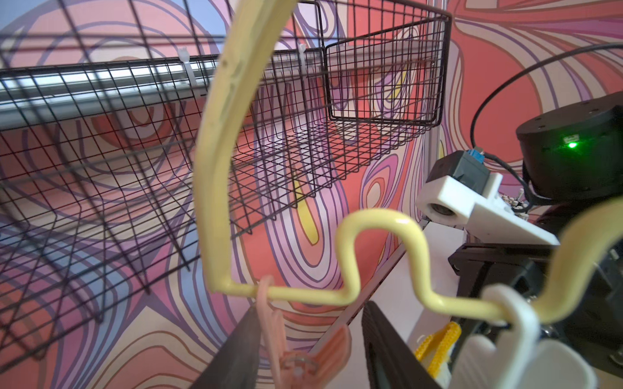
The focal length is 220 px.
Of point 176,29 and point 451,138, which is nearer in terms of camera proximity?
point 176,29

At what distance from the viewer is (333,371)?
9.4 cm

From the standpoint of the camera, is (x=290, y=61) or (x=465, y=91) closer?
(x=290, y=61)

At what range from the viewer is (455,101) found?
1.806 ft

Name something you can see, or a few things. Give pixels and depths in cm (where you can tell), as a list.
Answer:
- hanger [208,169]
- pink clip [332,344]: 10.0 cm

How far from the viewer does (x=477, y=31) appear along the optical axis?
47.5cm

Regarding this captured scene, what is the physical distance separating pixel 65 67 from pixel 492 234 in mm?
332

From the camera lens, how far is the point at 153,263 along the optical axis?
23.6cm

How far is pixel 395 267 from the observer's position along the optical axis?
535 millimetres

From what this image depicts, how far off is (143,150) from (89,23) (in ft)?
0.327

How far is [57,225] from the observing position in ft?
0.608

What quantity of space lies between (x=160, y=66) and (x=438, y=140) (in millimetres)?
652

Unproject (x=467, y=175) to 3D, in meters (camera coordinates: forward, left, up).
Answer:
(0.170, -0.121, 0.011)

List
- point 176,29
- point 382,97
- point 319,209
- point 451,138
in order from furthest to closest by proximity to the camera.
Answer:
point 451,138 → point 382,97 → point 319,209 → point 176,29

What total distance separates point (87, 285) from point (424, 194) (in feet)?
1.045

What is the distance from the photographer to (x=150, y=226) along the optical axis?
0.228 meters

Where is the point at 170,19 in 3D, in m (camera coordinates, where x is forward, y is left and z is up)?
(0.212, 0.139, 0.157)

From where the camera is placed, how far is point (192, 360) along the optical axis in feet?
0.917
